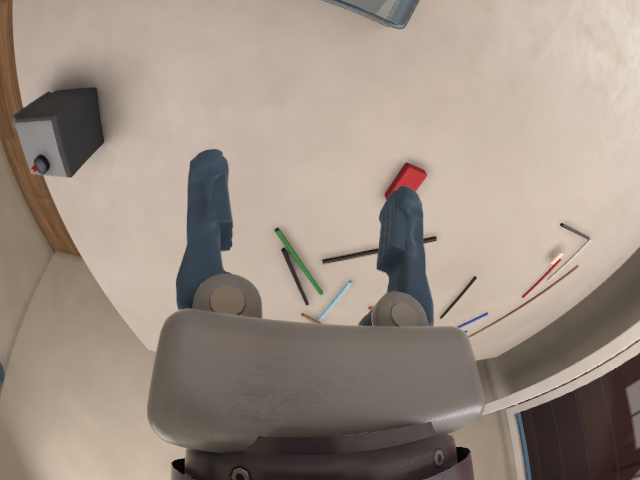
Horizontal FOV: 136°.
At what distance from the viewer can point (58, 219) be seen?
1.177 meters

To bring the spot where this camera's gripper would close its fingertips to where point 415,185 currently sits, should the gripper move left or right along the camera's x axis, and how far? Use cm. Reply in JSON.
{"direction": "right", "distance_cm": 11.1}

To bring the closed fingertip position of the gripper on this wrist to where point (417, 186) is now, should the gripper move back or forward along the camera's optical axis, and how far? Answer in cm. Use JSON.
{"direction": "forward", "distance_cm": 16.5}

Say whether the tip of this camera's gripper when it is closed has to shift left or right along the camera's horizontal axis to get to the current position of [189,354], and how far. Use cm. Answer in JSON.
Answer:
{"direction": "left", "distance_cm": 1.8}

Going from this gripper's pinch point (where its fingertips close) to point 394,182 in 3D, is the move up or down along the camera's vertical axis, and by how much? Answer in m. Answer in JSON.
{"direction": "up", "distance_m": 0.039}

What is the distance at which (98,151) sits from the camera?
230mm

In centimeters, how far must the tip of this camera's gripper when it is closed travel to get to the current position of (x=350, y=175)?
17.7

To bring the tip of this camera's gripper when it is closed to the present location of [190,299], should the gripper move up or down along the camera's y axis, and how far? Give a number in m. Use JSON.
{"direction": "down", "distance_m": 0.041}

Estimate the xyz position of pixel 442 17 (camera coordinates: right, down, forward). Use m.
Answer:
(0.105, -0.191, 0.158)

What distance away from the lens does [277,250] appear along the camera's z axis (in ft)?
1.232

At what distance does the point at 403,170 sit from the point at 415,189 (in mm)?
29

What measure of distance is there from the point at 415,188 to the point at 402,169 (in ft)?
0.092

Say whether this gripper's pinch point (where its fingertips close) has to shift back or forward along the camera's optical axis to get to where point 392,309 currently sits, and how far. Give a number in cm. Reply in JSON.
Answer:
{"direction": "back", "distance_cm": 4.5}

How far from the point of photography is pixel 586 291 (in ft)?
2.111

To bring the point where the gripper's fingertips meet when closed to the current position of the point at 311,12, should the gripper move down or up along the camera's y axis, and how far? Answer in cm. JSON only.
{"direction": "up", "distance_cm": 15.6}

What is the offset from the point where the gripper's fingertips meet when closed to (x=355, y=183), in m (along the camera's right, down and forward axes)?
(0.044, -0.038, 0.175)

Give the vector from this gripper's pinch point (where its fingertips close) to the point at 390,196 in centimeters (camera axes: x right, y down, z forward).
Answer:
(3.7, 0.5, 0.0)

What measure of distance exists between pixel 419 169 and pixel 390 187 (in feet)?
0.129

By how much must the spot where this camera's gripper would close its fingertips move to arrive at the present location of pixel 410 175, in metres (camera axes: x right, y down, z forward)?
(0.102, -0.044, 0.154)

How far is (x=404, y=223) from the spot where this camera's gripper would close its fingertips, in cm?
4.5
